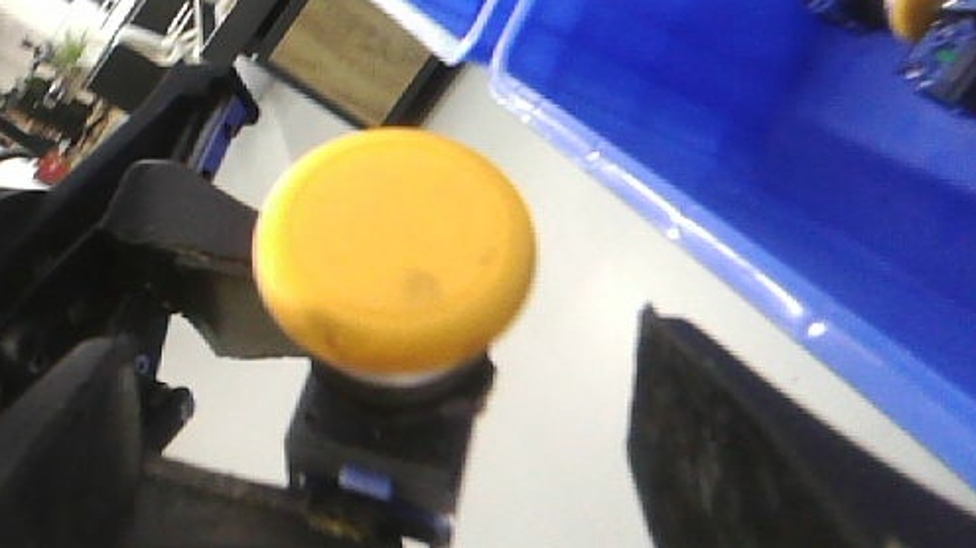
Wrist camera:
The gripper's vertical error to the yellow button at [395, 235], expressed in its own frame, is 0.5 inches up.
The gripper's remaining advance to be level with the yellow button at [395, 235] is 0.7 inches.
